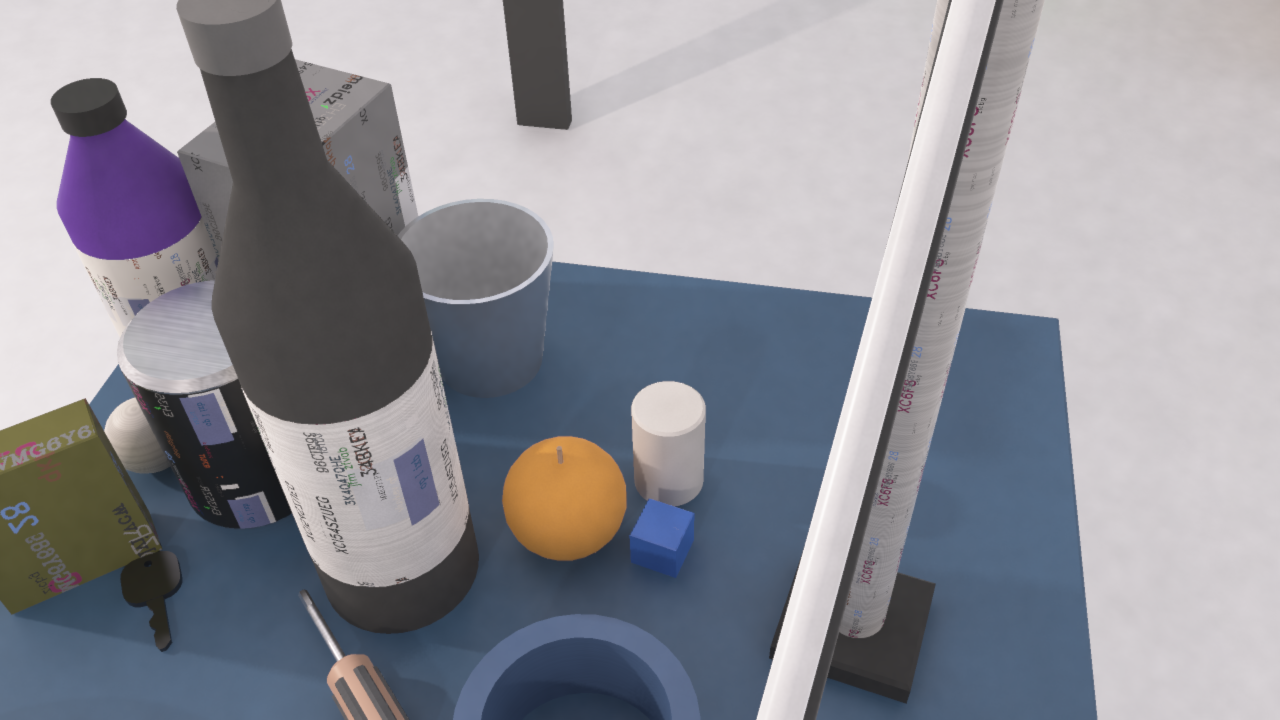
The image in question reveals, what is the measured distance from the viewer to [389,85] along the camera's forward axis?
1.882ft

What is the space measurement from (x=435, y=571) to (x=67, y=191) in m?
0.258

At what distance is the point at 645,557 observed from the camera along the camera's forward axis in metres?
0.539

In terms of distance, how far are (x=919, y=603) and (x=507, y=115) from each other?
6.666 ft

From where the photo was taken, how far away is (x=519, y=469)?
52.7cm

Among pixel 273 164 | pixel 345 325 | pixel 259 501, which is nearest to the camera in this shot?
pixel 273 164

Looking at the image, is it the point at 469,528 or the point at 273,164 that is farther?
the point at 469,528

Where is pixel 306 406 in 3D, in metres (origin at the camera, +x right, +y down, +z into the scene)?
(-0.123, 0.017, 0.409)

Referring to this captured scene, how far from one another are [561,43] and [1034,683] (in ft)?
6.232

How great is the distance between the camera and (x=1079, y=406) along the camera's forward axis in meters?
1.780

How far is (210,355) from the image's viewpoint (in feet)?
1.638

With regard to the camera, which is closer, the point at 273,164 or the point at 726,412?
the point at 273,164

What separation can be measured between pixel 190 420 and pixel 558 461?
0.167 m

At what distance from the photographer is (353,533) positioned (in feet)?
1.526

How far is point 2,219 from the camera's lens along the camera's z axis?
2178 millimetres

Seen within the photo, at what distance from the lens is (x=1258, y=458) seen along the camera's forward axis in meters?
1.699

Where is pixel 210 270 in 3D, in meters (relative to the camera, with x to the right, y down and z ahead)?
(-0.226, -0.047, 0.586)
